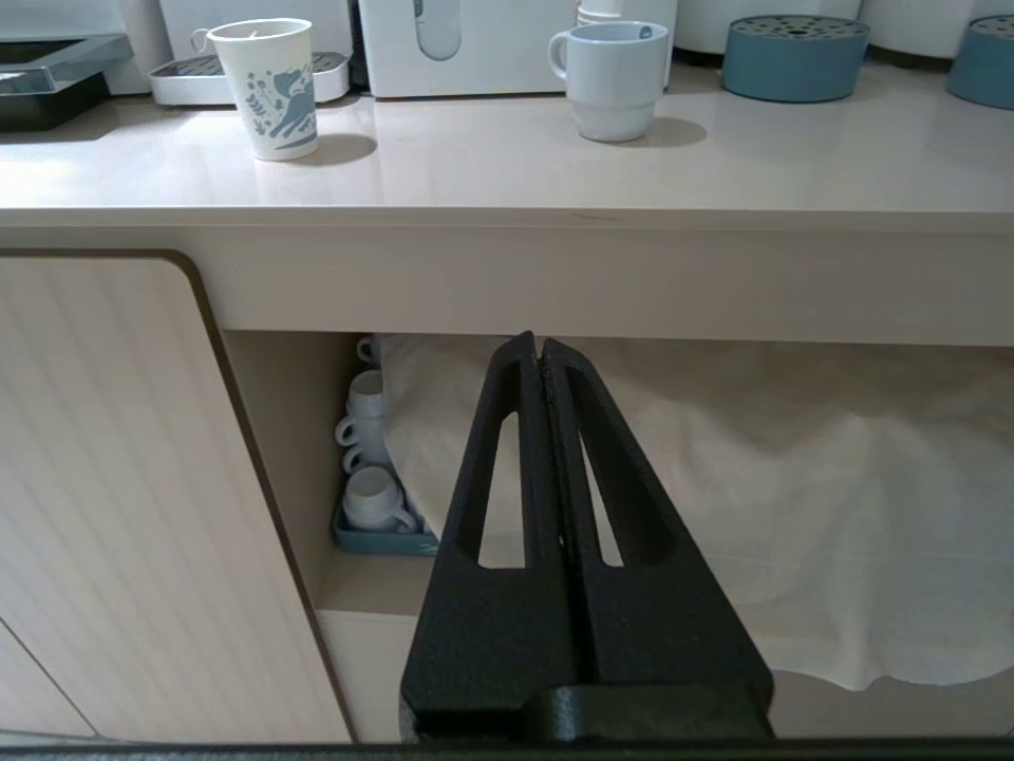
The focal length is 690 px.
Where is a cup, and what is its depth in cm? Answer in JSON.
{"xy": [607, 56], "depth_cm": 50.0}
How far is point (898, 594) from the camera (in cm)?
72.0
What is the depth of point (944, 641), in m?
0.721
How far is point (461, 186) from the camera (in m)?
0.488
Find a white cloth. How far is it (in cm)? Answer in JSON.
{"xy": [846, 456], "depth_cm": 69.3}
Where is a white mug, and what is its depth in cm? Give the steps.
Pixel: (373, 495)
Edges: (380, 467), (380, 531)
Size in the image = 531 - 467 = 64 px
Actual size ≈ 7.6 cm
Distance from the camera = focal length · actual size / size in the image = 690 · 7.6 / 64 = 81.9 cm
